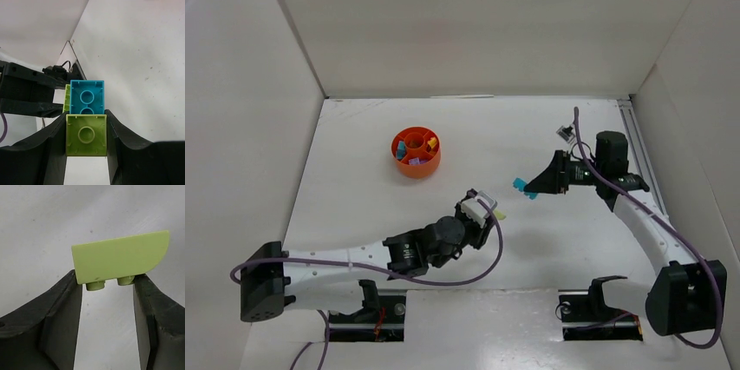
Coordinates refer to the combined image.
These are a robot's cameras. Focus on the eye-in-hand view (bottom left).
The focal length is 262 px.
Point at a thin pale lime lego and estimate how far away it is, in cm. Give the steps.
Position in the image: (120, 257)
Edge pixels: (74, 267), (166, 252)
Size in the image = √((166 − 74)² + (267 − 252)²) = 93 px
Actual size ≈ 4.4 cm
Distance = focal length × actual size / size in the image = 262 × 4.4 / 93 = 12.4 cm
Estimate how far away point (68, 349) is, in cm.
11.1
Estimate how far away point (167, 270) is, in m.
0.337
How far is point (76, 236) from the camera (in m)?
0.353
